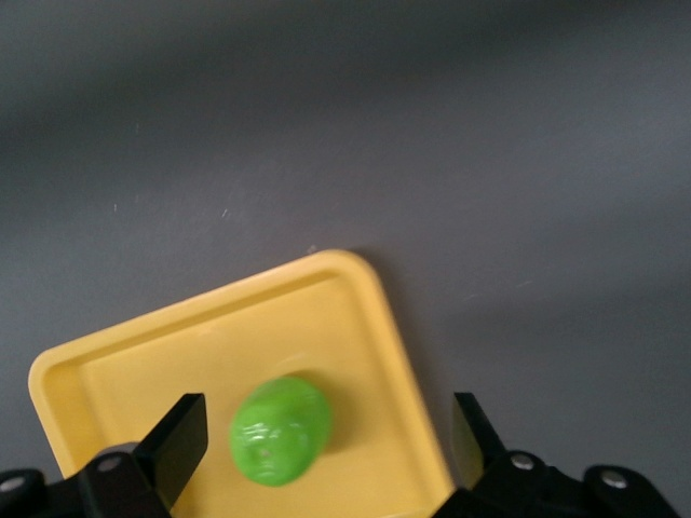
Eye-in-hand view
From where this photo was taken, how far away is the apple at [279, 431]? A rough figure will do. That's 28 centimeters.
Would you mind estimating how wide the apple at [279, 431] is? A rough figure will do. Best guess: 8 centimeters.
